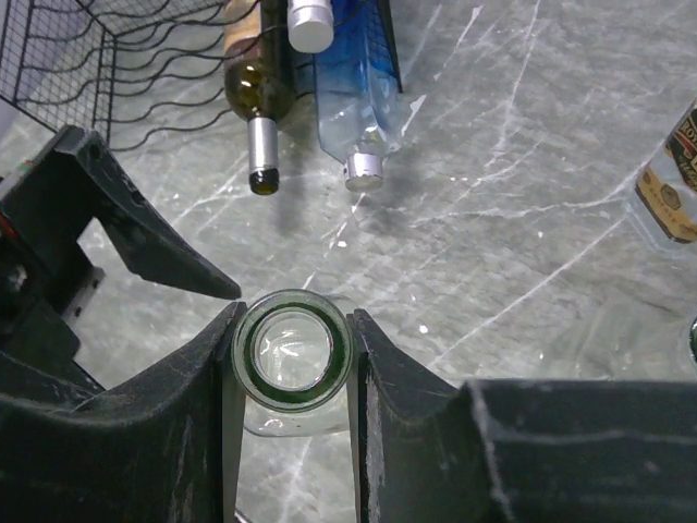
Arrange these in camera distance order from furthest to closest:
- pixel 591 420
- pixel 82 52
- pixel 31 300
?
1. pixel 82 52
2. pixel 31 300
3. pixel 591 420

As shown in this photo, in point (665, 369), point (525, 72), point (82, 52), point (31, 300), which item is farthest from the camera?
point (82, 52)

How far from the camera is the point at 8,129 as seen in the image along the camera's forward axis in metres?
0.627

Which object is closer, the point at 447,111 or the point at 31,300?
the point at 31,300

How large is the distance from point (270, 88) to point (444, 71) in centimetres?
18.1

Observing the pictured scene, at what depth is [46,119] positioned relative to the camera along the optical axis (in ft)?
1.999

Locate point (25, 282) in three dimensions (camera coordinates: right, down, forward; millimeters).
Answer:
(-153, 10, 213)

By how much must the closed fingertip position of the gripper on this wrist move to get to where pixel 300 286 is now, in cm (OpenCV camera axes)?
(-3.3, 0.6, 31.1)

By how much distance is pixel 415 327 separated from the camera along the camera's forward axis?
1.393 feet

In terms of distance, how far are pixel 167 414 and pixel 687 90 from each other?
0.516 meters

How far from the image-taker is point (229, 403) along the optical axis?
0.357 feet

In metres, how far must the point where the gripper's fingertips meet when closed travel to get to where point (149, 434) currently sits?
0.090

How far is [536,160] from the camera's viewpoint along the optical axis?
0.442 meters

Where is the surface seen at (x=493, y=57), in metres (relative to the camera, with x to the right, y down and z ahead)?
(0.145, -0.205, 0.481)

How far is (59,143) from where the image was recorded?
217 millimetres

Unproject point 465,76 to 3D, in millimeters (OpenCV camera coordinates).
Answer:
(117, -186, 483)

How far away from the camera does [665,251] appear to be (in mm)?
396

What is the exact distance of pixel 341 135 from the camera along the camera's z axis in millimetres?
418

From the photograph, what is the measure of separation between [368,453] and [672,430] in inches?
2.81

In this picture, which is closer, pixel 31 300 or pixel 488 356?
pixel 31 300

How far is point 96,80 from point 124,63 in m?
0.046

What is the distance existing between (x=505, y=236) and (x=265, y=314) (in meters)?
0.354

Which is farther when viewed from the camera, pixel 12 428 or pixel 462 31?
pixel 462 31

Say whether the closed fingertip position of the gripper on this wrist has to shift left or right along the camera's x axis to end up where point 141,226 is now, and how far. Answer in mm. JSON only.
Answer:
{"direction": "left", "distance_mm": 97}

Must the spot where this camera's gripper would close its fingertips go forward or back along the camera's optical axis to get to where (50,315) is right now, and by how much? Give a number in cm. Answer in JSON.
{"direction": "forward", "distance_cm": 8.2}

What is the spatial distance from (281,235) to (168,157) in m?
0.183

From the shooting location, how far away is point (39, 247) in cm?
21.5
